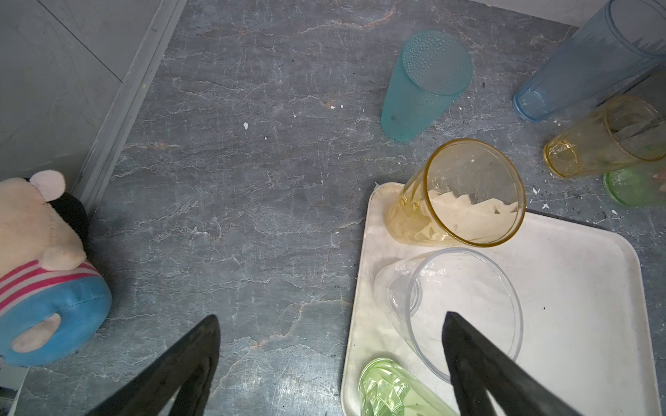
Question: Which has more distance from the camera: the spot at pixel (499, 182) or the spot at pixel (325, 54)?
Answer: The spot at pixel (325, 54)

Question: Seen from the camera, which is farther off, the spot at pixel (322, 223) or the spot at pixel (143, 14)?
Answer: The spot at pixel (143, 14)

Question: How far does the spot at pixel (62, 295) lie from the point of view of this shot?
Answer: 212 millimeters

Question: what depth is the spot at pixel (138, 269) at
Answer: 280 millimeters

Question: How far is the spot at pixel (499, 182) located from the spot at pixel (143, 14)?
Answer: 586 millimeters

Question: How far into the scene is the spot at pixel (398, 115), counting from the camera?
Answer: 290 millimeters

